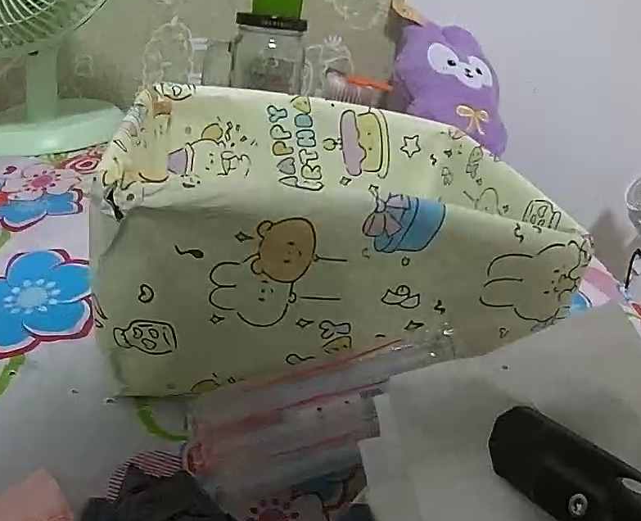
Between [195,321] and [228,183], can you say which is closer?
[228,183]

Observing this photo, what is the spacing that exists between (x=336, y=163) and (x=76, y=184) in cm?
21.3

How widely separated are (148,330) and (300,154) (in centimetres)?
16.8

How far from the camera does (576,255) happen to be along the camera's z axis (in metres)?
0.191

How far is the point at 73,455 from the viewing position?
6.37 inches

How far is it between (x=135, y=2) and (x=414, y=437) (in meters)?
0.609

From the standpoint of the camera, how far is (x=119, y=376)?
0.183 meters

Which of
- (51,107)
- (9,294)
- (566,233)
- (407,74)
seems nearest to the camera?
(566,233)

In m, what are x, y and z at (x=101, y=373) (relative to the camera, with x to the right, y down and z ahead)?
(-0.096, 0.048, 0.202)

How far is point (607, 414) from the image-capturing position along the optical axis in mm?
112

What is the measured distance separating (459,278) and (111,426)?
14.7cm

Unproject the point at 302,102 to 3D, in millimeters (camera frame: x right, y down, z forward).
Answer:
(-7, -94, 290)

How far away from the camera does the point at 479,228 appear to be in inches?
6.89

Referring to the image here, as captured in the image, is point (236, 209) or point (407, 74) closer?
point (236, 209)

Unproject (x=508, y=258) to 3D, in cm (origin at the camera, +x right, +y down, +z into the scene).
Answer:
(7.2, -0.4, 18.4)

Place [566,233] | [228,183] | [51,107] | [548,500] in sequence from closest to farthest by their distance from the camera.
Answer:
1. [548,500]
2. [228,183]
3. [566,233]
4. [51,107]

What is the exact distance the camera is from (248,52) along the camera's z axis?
48.0 centimetres

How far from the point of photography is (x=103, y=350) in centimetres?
17.7

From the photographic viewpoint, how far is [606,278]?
44.1cm

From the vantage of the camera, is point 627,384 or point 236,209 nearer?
point 627,384

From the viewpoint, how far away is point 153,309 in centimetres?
16.3

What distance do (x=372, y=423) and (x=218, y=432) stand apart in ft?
0.173

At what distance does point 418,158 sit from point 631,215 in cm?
58.2
